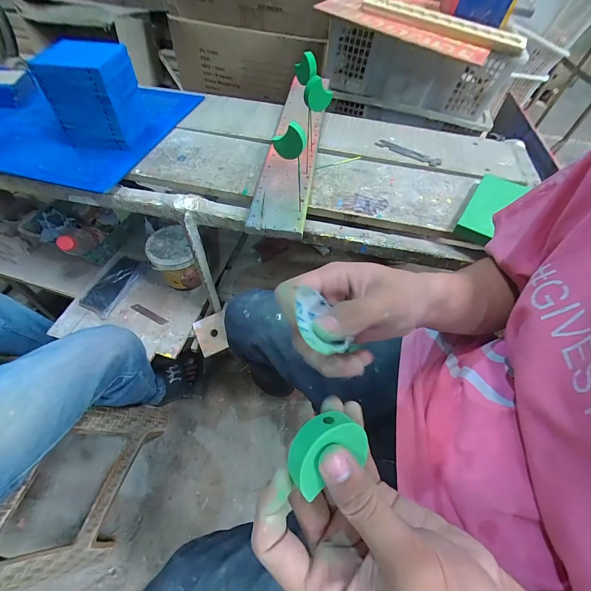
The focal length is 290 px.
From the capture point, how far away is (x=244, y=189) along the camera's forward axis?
0.518 m

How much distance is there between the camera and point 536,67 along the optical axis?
116.8 cm

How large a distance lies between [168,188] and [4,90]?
47.7 cm

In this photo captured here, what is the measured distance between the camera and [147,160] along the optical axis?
1.821 ft

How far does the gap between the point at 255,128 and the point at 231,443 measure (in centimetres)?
83.8

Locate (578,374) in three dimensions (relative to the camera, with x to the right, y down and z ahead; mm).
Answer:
(205, 57, 213)

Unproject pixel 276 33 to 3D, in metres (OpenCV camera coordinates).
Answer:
(-0.068, -0.936, 1.051)

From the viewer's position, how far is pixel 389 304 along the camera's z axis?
0.603 ft

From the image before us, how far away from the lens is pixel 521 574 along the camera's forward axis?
23.0 cm

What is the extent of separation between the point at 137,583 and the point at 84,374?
2.051 feet

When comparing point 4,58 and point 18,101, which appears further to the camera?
point 4,58

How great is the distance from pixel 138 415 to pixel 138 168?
561 mm

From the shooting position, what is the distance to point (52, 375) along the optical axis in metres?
0.407

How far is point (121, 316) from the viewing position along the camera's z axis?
2.418ft

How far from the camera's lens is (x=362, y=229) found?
501mm

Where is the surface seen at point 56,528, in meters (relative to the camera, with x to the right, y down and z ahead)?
(-0.628, 0.612, 0.773)

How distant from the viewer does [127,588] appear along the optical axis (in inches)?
27.21

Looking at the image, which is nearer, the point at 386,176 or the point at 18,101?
the point at 386,176

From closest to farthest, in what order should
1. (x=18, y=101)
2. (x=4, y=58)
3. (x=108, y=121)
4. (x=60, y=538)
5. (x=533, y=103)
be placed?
(x=108, y=121)
(x=18, y=101)
(x=60, y=538)
(x=4, y=58)
(x=533, y=103)

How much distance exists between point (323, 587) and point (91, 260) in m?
0.895

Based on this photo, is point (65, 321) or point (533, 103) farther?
point (533, 103)

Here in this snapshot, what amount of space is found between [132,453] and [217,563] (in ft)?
1.658

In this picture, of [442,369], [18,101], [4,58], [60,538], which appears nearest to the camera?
[442,369]
